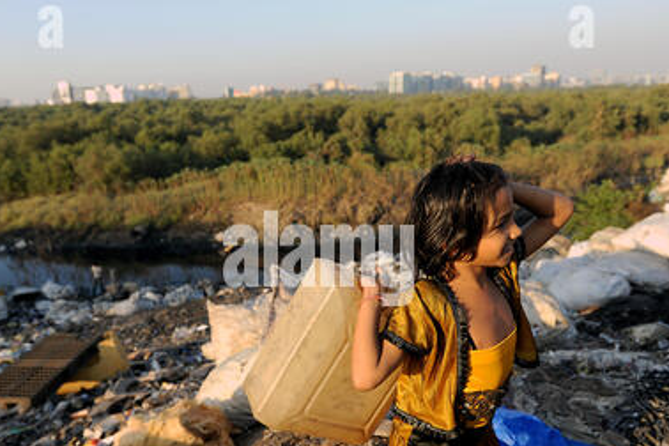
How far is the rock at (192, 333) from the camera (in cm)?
439.5
